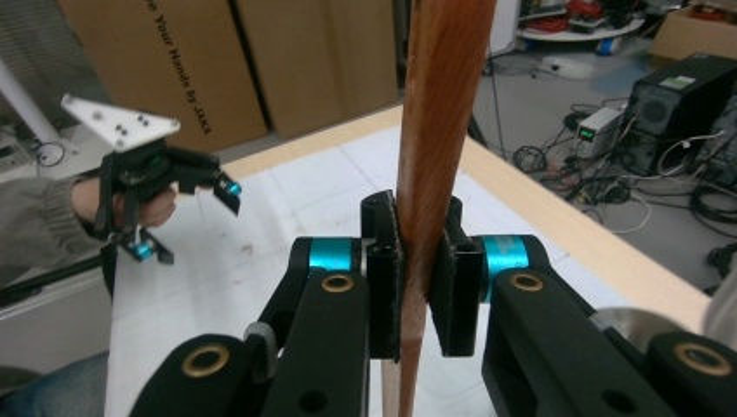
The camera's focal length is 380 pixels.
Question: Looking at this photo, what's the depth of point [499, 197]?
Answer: 54.4 cm

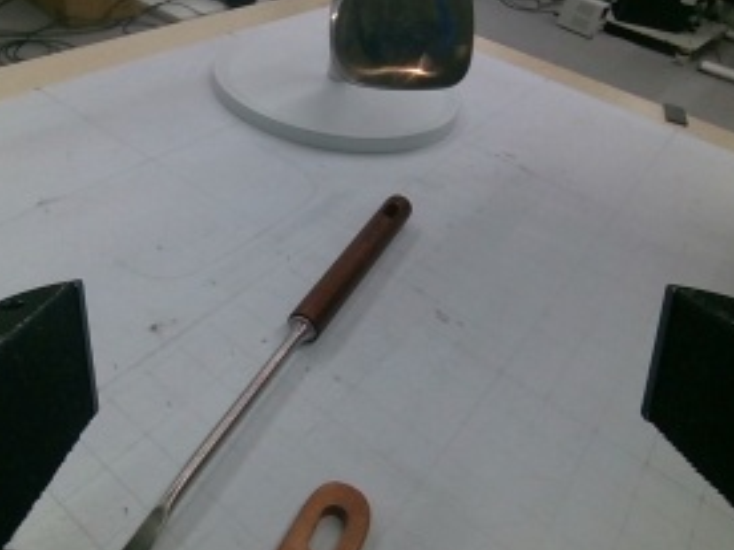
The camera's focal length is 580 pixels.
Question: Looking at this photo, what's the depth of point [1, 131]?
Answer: 35.9 cm

